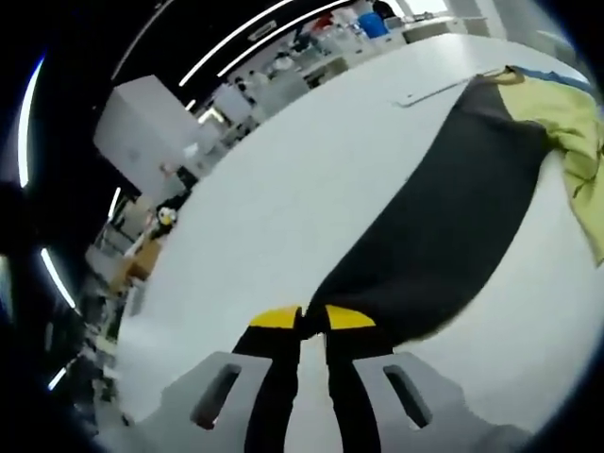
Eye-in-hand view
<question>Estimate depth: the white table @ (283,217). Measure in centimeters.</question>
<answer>about 27.5 cm</answer>
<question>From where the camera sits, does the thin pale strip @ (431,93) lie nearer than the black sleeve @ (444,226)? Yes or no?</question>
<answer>no</answer>
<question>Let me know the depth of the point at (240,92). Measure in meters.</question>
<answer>about 1.734 m</answer>
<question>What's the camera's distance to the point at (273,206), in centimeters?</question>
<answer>about 31.1 cm</answer>
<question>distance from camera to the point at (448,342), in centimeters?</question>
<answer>about 8.9 cm</answer>
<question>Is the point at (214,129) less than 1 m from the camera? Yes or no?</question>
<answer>no</answer>
